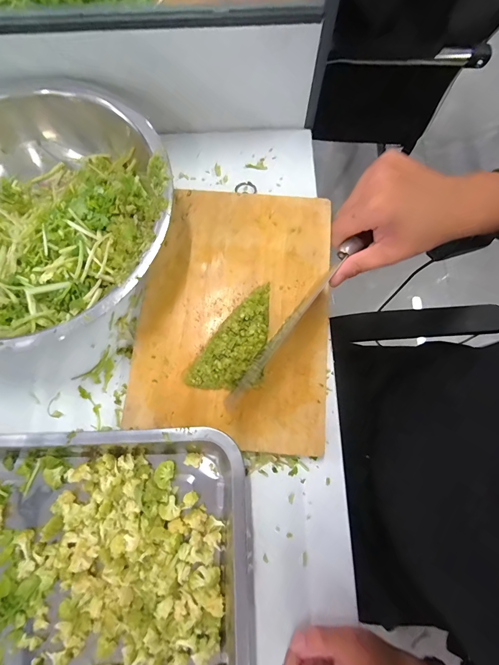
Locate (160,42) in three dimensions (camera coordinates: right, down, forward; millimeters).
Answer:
(-97, -316, 349)

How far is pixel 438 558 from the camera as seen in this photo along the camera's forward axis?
0.425 m

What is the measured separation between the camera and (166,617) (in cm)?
30.1

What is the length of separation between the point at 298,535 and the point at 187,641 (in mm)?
139

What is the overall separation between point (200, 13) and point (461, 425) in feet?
2.038

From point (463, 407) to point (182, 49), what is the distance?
1.986ft

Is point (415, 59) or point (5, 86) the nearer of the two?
point (5, 86)

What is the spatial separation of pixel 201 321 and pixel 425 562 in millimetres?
432

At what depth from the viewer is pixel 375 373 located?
527 millimetres

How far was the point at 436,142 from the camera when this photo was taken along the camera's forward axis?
1.620 meters

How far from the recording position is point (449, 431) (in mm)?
493

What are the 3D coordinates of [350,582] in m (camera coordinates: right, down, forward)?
(0.101, 0.250, 0.321)

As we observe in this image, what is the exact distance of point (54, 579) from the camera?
317 mm

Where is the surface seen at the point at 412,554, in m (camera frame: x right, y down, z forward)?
(0.218, 0.299, 0.431)

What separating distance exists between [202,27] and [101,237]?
24.5 centimetres

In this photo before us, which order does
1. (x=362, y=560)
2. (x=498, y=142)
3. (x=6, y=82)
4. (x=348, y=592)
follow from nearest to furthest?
1. (x=348, y=592)
2. (x=6, y=82)
3. (x=362, y=560)
4. (x=498, y=142)

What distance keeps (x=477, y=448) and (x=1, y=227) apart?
2.357 feet

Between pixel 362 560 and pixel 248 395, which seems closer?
pixel 248 395

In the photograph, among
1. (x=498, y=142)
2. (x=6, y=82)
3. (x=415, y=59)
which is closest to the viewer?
(x=6, y=82)

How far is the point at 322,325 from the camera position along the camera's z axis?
1.234 ft

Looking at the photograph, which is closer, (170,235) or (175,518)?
(175,518)

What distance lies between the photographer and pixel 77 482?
33.8cm

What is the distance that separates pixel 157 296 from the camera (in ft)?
1.244
